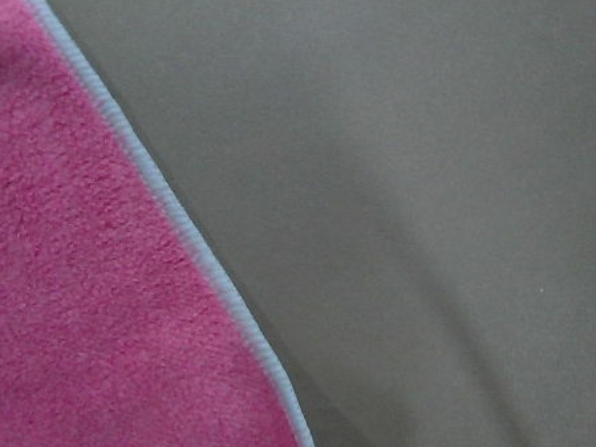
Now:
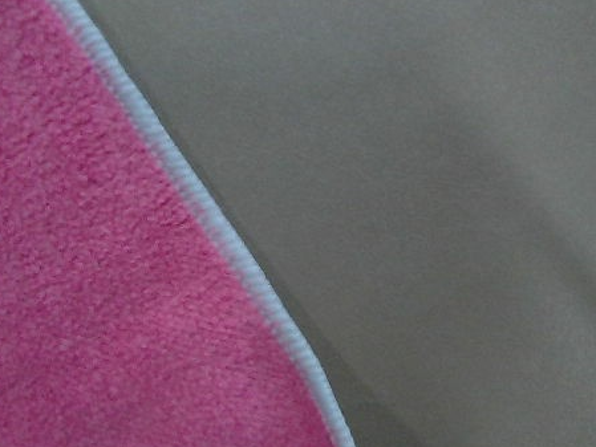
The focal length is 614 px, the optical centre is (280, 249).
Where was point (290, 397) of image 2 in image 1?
[263, 403]
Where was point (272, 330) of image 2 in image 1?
[251, 349]
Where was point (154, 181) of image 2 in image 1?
[159, 226]
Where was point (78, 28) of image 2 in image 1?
[101, 102]
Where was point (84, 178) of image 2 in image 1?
[102, 222]
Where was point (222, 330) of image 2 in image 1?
[210, 348]
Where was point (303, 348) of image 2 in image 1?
[275, 363]
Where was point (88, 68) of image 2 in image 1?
[108, 134]
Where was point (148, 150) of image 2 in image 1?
[154, 201]
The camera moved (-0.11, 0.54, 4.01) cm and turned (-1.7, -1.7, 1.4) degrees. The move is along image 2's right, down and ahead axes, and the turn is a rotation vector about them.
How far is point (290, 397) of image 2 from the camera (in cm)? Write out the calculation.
Same point in image 1: (263, 403)
Lens distortion: small
With the camera's turn undone = (263, 403) rotated by (1.7, 1.7, -1.4) degrees = (285, 384)
Shift in y = 384 - 397 = -13 px
Pixels from centre = 384 - 249 = 135 px
Depth = (focal length · move down - pixels from centre · move ahead) / shift = (614 · 0.54 - 135 · 4.01) / (-13) = (331.56 - 541.35) / (-13) = -209.79 / (-13) = 16.1 cm
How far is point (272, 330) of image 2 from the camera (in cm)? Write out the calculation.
Same point in image 1: (251, 349)
Lens distortion: small
With the camera's turn undone = (251, 349) rotated by (1.7, 1.7, -1.4) degrees = (272, 331)
Shift in y = 331 - 330 = 1 px, too small to triangulate
Estimated depth ≈ 15.9 cm
